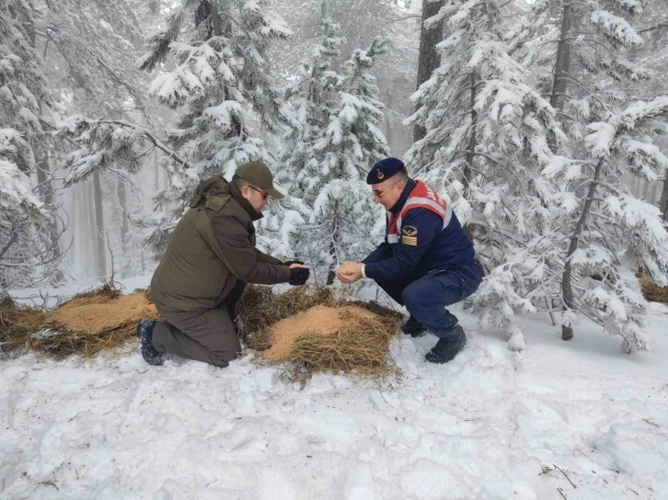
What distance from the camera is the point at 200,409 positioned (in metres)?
2.61

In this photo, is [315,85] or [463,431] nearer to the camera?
[463,431]

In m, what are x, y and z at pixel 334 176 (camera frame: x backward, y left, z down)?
(-6.98, -0.01, -1.44)

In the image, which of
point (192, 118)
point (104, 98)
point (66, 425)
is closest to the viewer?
point (66, 425)

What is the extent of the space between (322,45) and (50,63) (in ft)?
52.3

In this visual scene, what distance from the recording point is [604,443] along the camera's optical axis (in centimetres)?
235

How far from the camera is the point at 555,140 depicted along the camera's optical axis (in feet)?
14.3

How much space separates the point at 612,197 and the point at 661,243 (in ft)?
1.78

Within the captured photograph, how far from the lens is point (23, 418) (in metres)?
2.56

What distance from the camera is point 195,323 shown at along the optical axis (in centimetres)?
320

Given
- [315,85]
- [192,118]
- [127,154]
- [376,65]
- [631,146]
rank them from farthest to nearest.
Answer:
[376,65]
[315,85]
[192,118]
[127,154]
[631,146]

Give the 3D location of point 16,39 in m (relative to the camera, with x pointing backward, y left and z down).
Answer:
(-7.71, 6.85, -4.53)

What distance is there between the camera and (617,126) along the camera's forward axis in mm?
3117

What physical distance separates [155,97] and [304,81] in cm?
340

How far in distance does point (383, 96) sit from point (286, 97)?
584 inches

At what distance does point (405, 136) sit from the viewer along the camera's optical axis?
1089 inches

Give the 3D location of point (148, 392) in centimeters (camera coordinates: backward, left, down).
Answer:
(-276, 143, 110)

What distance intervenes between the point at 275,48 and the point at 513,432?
16834mm

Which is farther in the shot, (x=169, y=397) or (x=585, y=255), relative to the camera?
(x=585, y=255)

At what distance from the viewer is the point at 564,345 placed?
3.74 metres

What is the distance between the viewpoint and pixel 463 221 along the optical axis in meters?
4.05

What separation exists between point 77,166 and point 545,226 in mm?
6135

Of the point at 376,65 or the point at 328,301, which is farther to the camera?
the point at 376,65
